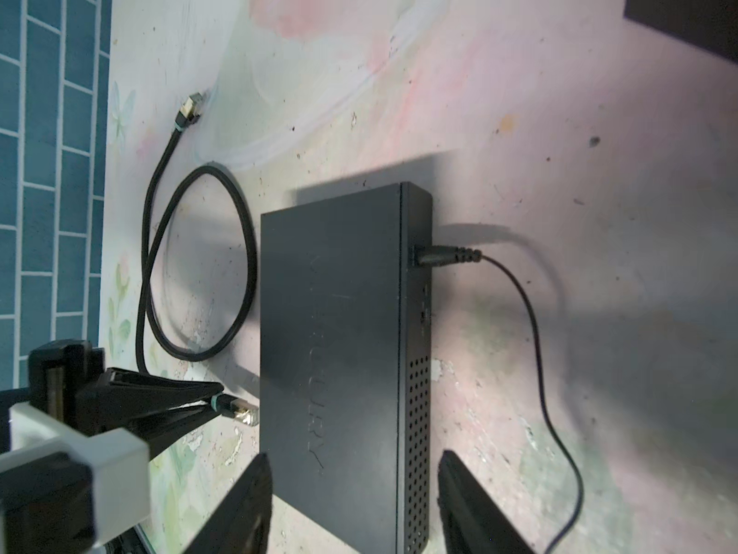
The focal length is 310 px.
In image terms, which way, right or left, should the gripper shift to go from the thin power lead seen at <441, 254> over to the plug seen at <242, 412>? left
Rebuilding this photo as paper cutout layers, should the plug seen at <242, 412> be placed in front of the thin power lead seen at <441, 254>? no
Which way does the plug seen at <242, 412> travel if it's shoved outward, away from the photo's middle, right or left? left
